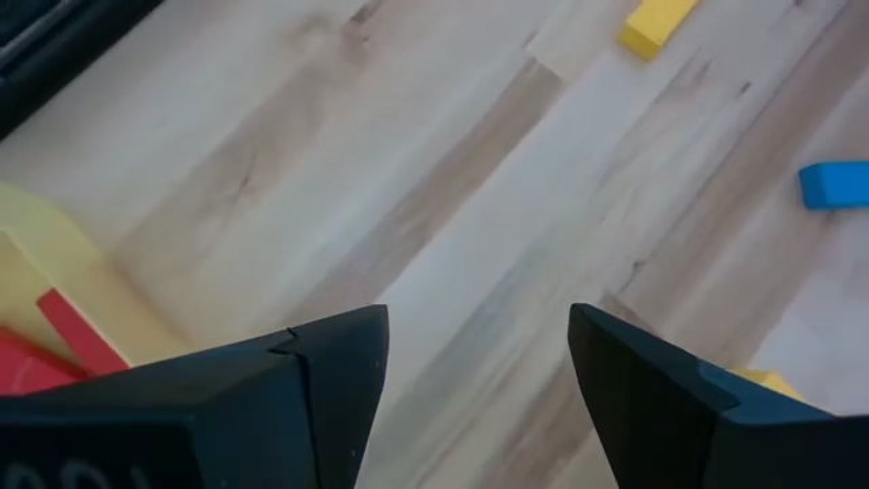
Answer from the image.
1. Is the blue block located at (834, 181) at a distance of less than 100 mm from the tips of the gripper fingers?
nope
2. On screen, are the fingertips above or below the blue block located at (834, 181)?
In the picture, the fingertips are below the blue block located at (834, 181).
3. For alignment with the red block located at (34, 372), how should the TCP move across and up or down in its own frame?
Shift 20.5 cm to the left and 7.2 cm down.
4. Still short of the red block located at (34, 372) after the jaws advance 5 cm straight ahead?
yep
